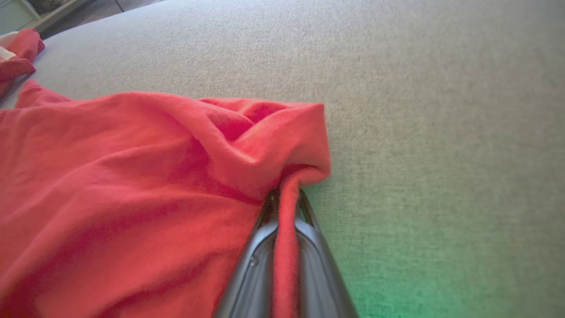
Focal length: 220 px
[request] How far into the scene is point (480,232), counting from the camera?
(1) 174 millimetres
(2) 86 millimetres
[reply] 2
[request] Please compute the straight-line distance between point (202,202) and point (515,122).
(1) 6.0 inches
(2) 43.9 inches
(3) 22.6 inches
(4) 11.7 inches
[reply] 1
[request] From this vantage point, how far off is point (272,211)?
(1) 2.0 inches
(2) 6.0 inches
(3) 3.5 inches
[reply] 3
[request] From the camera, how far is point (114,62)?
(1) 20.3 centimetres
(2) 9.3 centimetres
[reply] 1
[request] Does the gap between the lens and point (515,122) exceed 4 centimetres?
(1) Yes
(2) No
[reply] 1
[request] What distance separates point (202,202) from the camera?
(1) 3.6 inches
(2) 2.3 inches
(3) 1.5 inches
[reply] 1
